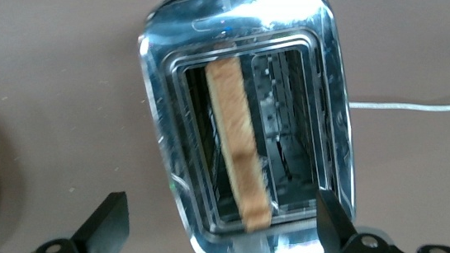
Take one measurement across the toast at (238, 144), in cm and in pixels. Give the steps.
True size ~ 2.6 cm
Edge pixels: (221, 148), (255, 141)
Apparent size = sqrt((255 - 221)**2 + (148 - 141)**2) = 35 px
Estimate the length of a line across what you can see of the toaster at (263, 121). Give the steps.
True size ~ 15.3 cm
Edge pixels: (158, 137), (350, 108)
Apparent size = sqrt((350 - 158)**2 + (137 - 108)**2) = 194 px
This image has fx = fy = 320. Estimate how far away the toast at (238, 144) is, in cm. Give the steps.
Distance = focal length * true size / apparent size = 320 * 2.6 / 35 = 23.8 cm
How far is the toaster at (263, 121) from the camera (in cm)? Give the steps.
Distance = focal length * true size / apparent size = 320 * 15.3 / 194 = 25.2 cm
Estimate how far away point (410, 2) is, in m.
0.41
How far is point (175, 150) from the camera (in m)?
0.25
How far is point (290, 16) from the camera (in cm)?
22.7
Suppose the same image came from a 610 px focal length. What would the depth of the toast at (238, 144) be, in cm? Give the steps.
Distance = focal length * true size / apparent size = 610 * 2.6 / 35 = 45.3 cm
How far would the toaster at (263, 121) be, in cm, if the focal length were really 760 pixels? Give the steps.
Distance = focal length * true size / apparent size = 760 * 15.3 / 194 = 59.9 cm
